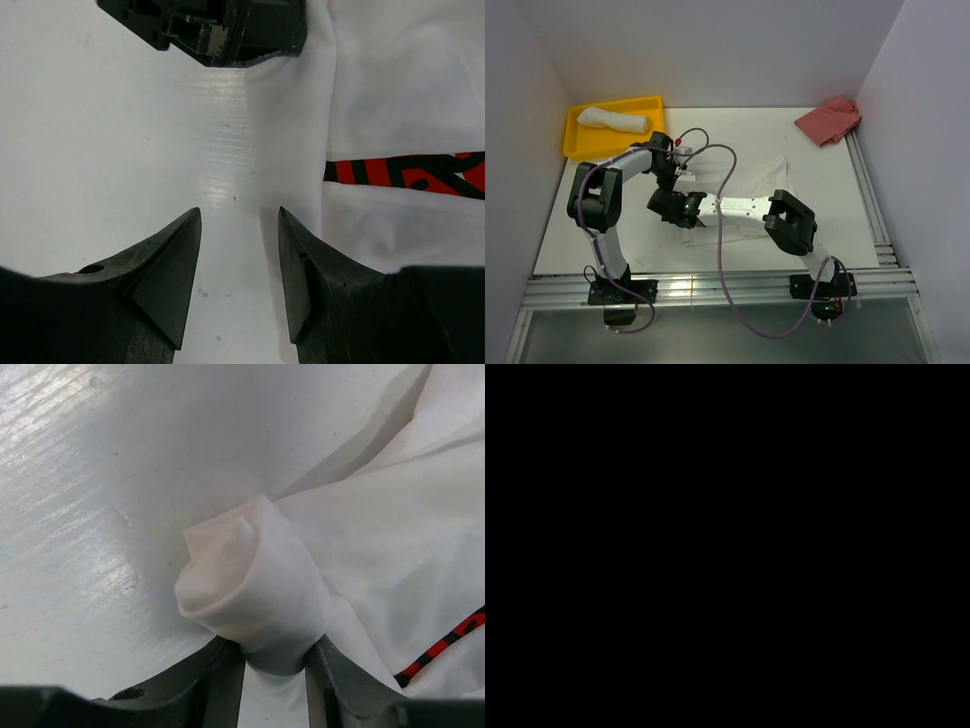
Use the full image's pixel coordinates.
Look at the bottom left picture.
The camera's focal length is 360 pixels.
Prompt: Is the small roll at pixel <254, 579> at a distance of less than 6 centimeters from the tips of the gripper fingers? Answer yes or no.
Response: Yes.

